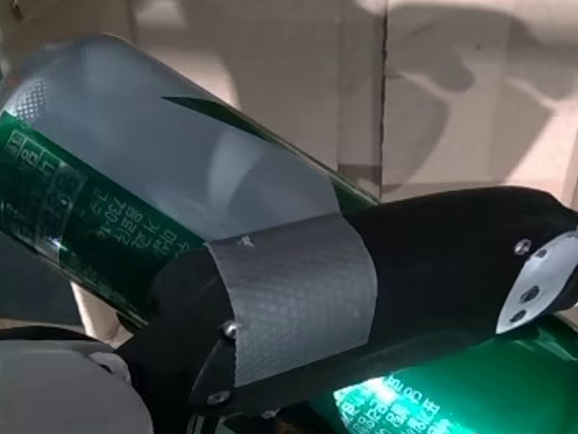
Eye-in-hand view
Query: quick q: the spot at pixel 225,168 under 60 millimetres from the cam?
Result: No.
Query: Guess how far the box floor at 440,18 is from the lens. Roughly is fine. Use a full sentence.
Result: From the lens, the box floor at 440,18 is about 277 millimetres away.
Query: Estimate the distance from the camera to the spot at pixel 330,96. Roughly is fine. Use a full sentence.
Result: The estimated depth of the spot at pixel 330,96 from the camera is 307 millimetres.
